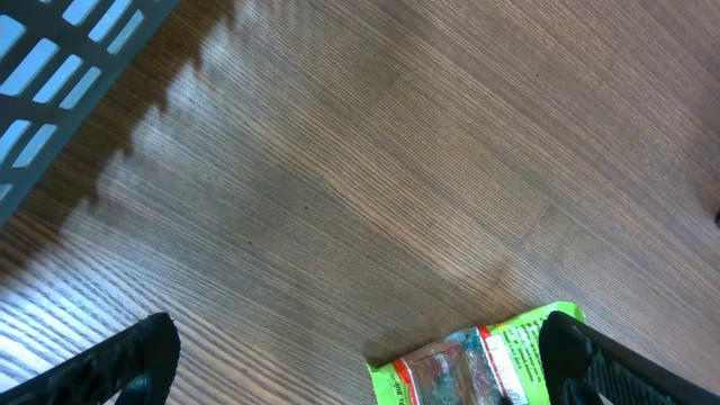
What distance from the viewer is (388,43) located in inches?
10.51

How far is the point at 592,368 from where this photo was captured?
74mm

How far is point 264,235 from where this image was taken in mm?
257

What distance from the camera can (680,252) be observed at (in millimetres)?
329

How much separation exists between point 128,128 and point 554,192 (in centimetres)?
32.0

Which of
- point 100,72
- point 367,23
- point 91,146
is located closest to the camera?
point 100,72

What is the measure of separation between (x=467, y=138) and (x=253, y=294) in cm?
19.7

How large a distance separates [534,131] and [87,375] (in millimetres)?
310

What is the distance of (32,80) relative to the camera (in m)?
0.150

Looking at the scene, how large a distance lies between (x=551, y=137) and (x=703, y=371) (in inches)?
10.75

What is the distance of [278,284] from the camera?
260 millimetres

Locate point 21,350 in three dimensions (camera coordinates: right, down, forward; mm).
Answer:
(-217, 94, 231)

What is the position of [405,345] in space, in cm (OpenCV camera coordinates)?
(3.4, 11.0, 28.1)

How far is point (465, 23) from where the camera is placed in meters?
0.278

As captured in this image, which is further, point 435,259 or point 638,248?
point 638,248

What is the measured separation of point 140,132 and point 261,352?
172 millimetres

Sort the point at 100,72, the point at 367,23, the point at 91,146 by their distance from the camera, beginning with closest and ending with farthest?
1. the point at 100,72
2. the point at 91,146
3. the point at 367,23

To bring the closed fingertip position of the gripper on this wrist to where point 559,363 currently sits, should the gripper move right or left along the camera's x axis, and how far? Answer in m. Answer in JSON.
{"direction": "right", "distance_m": 0.048}

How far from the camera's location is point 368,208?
270mm

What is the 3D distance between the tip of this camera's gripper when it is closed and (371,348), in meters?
0.196

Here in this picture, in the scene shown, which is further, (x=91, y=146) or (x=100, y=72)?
(x=91, y=146)

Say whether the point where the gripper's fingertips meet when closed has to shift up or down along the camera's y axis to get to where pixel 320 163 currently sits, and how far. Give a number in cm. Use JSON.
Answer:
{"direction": "up", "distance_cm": 6.2}

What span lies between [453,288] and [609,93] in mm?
211

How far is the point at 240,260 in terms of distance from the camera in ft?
0.834

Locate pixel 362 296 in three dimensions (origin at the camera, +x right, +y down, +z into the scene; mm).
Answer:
(1, 69, 273)

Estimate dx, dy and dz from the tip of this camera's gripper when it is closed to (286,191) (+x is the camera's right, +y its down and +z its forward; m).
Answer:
(-0.052, -0.042, 0.163)

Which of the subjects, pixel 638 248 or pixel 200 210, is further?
pixel 638 248
